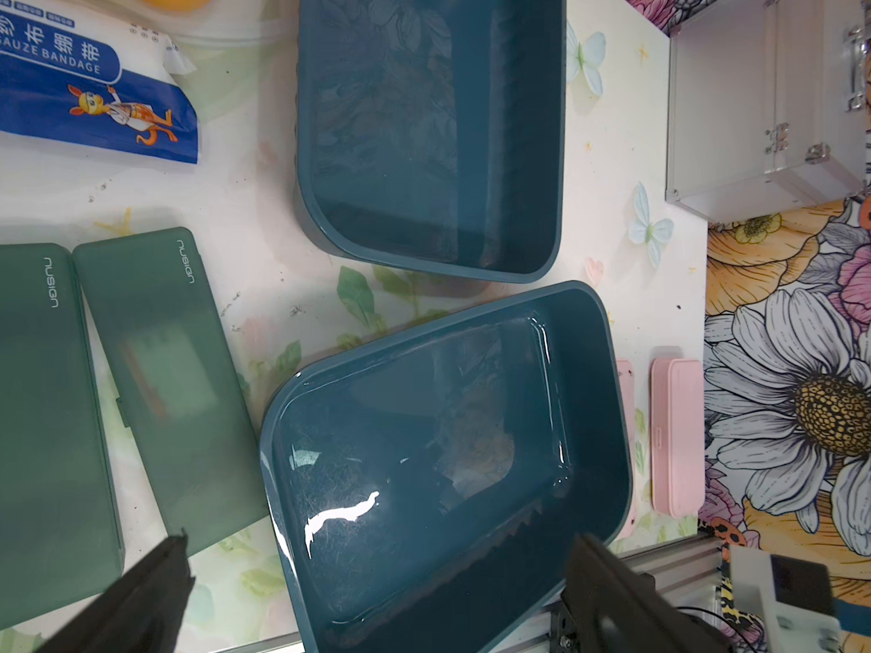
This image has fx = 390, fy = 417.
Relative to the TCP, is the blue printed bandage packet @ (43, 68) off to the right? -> Nope
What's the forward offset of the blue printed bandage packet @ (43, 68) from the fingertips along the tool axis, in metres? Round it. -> Approximately 0.19 metres
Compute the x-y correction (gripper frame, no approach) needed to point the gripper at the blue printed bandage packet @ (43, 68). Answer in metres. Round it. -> Left by 0.19 metres, up by 0.11 metres
